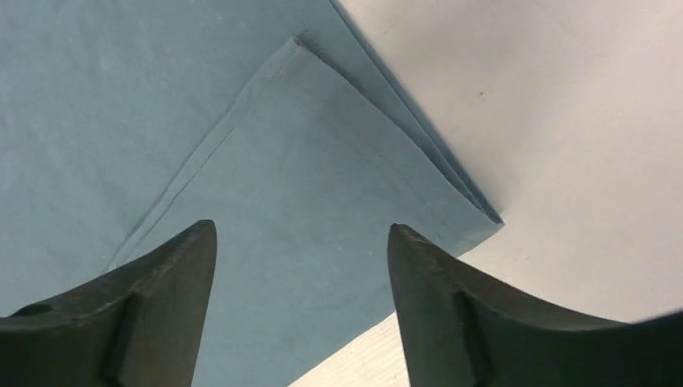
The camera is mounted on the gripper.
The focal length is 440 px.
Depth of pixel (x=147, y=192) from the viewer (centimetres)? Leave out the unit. 23.2
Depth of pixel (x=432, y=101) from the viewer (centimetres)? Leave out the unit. 21.5
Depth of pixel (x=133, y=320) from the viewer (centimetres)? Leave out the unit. 7.7
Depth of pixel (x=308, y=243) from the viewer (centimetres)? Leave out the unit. 24.1
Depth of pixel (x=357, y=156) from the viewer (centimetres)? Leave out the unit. 22.4
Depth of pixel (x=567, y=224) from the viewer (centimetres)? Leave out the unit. 23.5
